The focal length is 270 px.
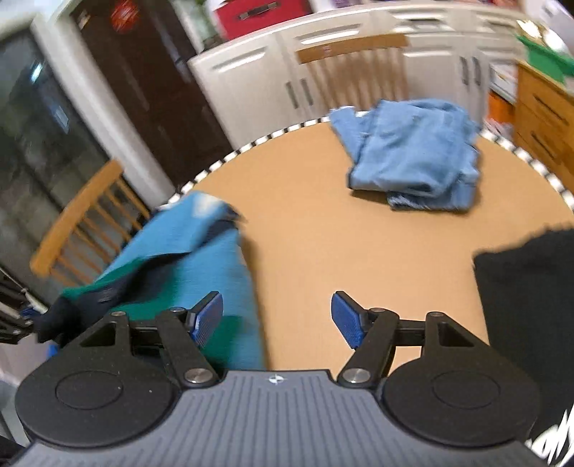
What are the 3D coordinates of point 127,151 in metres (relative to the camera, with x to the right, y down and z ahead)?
(-1.218, -0.688, 1.738)

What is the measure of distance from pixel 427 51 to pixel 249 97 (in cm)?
84.5

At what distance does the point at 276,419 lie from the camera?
44 millimetres

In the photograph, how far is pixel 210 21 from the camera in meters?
0.890

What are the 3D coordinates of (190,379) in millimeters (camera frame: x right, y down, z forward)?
(-22, 33, 54)

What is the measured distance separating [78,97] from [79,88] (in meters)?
0.071

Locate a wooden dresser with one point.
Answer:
(541,119)

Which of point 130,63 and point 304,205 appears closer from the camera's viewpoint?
point 304,205

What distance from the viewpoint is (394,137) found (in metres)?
0.339

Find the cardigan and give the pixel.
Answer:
(193, 259)

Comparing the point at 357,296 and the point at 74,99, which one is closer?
the point at 357,296

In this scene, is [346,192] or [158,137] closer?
[346,192]

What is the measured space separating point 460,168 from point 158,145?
213.5 centimetres

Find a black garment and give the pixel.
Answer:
(527, 305)

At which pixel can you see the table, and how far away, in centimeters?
(322, 230), 35.9 centimeters

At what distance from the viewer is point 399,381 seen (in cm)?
5.2

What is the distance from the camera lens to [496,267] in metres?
0.213

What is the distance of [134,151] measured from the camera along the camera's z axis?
1.795 m

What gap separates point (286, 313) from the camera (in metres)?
0.294

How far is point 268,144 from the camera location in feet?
1.909

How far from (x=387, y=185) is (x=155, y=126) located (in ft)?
6.534
